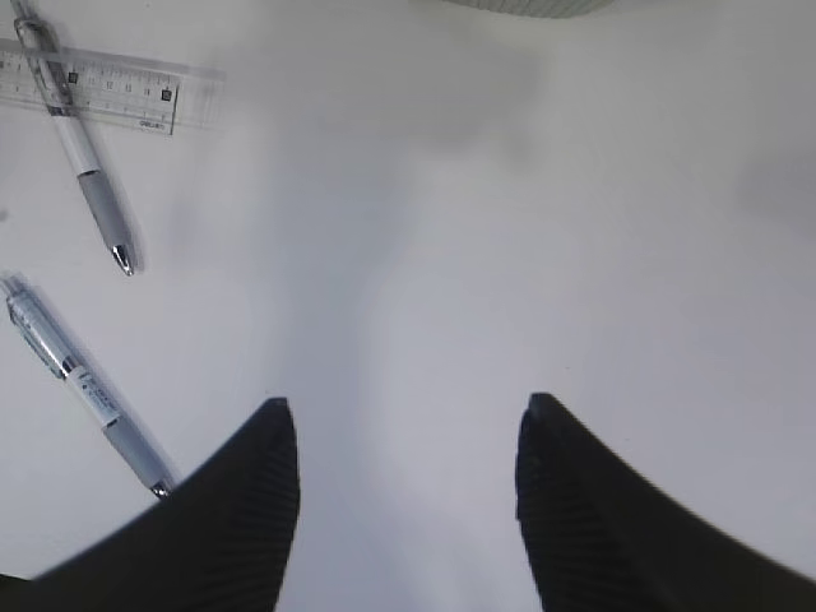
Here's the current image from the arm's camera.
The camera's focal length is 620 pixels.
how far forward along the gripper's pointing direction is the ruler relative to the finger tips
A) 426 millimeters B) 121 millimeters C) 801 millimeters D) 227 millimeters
D) 227 millimeters
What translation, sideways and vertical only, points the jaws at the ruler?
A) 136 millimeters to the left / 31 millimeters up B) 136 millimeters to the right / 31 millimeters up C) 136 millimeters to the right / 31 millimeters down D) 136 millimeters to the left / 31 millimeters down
A) 136 millimeters to the left / 31 millimeters up
